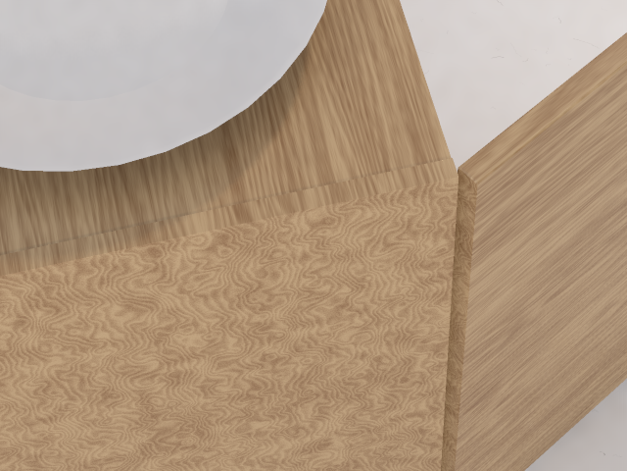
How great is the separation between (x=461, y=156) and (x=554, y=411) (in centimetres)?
30.4

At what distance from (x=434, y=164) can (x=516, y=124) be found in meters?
0.048

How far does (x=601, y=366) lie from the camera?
1174mm

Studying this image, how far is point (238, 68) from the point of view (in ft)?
2.568

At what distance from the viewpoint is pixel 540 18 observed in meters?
1.460

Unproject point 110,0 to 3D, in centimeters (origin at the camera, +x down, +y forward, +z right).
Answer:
(-12.6, 82.3, -10.9)

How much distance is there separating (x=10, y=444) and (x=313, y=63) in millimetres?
295

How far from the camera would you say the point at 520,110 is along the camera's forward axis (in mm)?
1406

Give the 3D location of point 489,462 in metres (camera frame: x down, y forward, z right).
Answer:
(0.167, 1.130, 0.130)

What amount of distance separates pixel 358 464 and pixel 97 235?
35.9 centimetres

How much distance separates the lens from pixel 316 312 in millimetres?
846

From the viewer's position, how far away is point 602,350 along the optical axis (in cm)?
114.6

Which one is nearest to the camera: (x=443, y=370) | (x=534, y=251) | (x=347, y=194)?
(x=347, y=194)

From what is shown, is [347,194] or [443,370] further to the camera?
[443,370]

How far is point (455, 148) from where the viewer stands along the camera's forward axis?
1.388m

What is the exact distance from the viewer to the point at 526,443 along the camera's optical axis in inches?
46.01

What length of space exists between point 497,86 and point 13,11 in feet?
2.246

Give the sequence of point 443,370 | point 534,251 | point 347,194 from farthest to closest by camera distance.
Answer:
point 443,370
point 534,251
point 347,194

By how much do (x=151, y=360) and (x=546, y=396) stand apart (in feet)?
1.237

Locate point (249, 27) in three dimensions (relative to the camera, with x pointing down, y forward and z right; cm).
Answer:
(-10.9, 80.2, -3.4)

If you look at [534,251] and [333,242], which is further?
[534,251]

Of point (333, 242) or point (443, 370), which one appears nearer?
point (333, 242)

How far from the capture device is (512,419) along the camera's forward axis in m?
1.096
